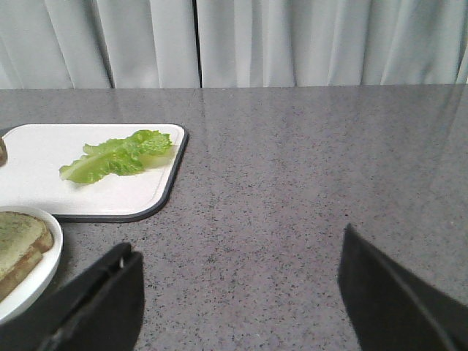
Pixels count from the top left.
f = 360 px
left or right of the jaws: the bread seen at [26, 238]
Left.
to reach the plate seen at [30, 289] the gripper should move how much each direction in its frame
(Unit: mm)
Left by 193mm, then down by 155mm, then forward by 178mm.
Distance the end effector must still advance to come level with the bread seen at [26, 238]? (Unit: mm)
About 222mm.
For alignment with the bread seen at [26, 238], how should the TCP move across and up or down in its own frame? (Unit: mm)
Left by 214mm, then down by 127mm.
